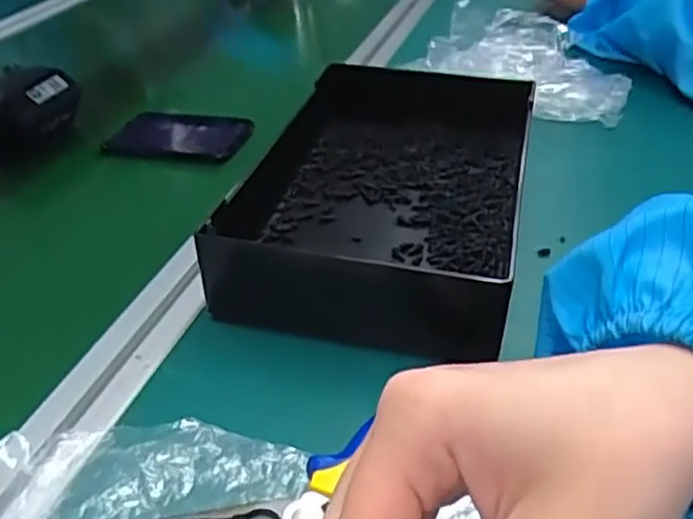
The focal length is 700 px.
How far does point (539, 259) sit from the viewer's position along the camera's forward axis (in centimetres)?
43.1

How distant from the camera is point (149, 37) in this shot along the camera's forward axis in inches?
59.55

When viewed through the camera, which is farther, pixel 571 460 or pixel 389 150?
pixel 389 150

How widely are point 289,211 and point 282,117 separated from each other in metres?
1.340

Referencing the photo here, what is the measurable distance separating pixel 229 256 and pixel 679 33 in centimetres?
47.7

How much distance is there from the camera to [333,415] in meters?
0.355

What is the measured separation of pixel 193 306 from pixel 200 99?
1343mm

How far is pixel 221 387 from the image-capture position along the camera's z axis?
36.4 cm

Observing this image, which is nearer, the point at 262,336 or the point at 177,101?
the point at 262,336

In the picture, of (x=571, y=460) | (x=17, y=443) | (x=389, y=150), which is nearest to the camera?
(x=571, y=460)

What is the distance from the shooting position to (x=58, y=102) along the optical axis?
0.583 metres

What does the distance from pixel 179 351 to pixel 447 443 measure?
23.6 centimetres

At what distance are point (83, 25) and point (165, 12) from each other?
0.169 m

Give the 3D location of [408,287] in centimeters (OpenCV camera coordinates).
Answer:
(3.0, 1.4, 33.9)

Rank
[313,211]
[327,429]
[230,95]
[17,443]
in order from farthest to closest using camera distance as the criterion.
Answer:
[230,95] → [313,211] → [327,429] → [17,443]

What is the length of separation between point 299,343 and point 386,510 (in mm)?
217

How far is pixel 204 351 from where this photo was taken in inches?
14.79

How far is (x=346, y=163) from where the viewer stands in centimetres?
51.9

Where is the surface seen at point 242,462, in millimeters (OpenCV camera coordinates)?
(-46, 89, 309)

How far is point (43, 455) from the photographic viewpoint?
307mm

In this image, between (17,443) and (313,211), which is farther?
(313,211)

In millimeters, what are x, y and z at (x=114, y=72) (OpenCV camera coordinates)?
(-512, -412, 1546)

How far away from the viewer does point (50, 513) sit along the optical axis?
0.286 m
